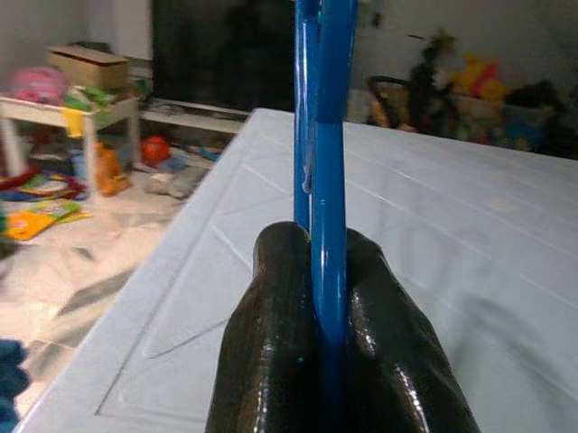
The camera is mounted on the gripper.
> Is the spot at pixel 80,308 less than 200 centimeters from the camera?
yes
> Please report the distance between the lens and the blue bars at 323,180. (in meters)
Somewhere near 0.074 meters.
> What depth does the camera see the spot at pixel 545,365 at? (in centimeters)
It's 24.4 centimeters away.
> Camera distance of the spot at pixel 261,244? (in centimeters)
8.5 centimeters.
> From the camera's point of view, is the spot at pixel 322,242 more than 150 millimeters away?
no
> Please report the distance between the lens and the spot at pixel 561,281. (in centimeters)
It's roughly 35.2 centimeters from the lens.
